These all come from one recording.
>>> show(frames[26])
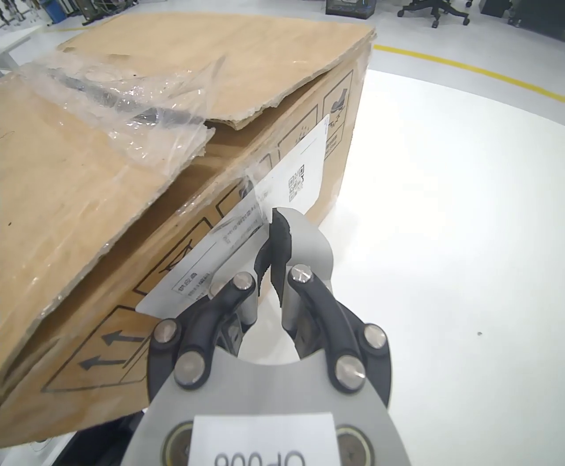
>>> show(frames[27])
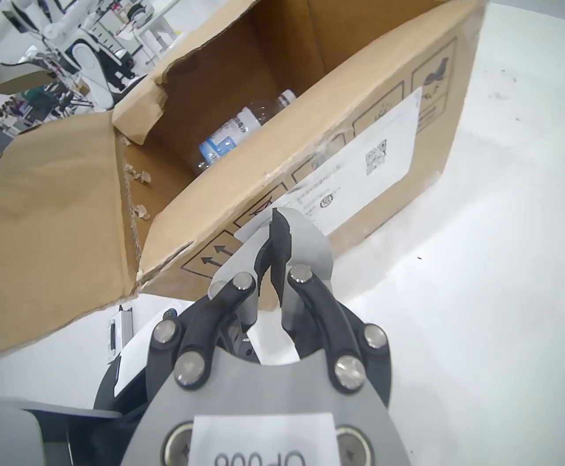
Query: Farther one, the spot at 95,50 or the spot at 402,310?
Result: The spot at 95,50
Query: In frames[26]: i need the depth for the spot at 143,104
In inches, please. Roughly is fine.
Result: ~3 inches
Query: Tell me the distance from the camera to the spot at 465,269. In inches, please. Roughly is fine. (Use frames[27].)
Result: ~7 inches
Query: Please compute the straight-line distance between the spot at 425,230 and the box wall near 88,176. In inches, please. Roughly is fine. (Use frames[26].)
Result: ~11 inches
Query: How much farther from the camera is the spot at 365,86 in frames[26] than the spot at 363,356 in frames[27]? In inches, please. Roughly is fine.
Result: 12 inches
